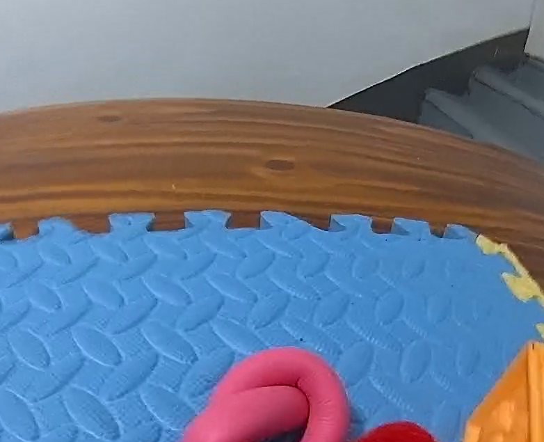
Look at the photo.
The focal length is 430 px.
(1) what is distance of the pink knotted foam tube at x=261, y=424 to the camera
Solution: Depth: 11.0 cm.
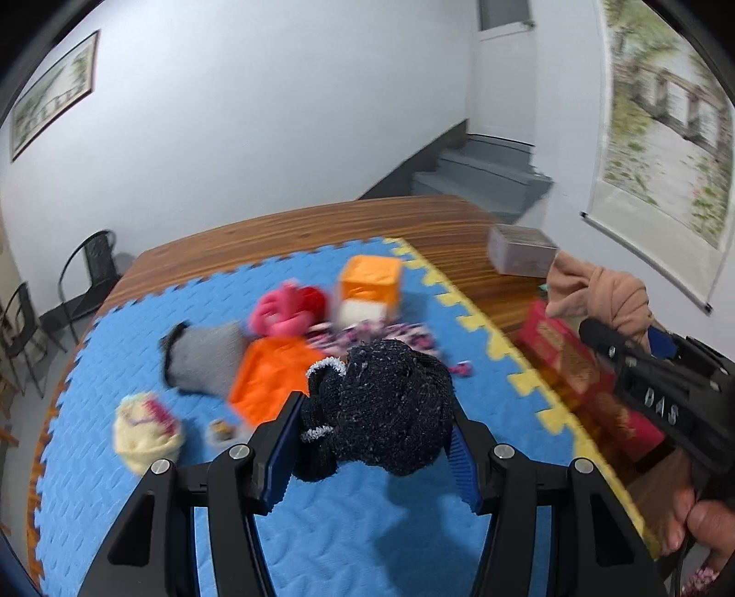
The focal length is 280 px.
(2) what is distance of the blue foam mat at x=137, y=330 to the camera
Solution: Depth: 30.3 cm.
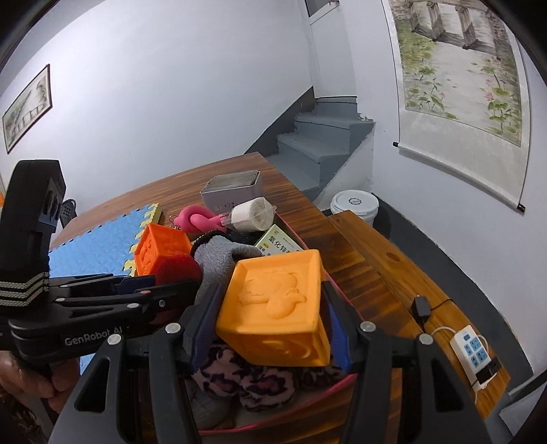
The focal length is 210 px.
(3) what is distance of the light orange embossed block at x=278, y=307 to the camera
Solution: Depth: 9.5 cm.
